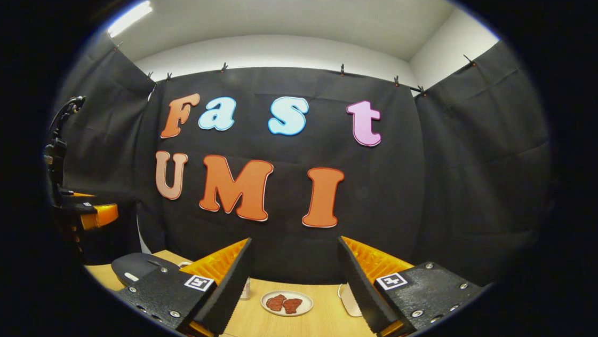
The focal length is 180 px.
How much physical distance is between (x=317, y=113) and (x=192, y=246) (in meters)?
1.01

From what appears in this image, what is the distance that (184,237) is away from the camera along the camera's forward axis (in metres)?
0.69

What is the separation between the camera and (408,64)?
6.821 ft

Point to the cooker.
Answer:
(136,266)

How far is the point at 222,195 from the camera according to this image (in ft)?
2.38

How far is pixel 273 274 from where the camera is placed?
2.188 feet

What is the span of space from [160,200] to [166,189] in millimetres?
106

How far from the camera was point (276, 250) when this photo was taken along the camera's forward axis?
689mm

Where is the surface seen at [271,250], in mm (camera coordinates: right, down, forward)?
(-121, 421, 690)

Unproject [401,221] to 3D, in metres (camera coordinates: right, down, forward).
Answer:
(0.501, 0.299, 0.694)

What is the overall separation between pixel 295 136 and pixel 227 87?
1.730 ft

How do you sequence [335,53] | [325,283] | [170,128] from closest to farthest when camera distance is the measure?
[325,283]
[170,128]
[335,53]

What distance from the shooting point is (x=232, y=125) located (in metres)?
0.78

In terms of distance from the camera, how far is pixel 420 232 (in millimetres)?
651

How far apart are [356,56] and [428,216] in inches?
99.39

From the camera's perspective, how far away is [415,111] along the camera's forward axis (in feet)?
2.69

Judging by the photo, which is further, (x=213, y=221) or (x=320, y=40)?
(x=320, y=40)

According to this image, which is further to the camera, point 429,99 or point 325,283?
point 429,99

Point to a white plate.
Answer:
(287, 303)
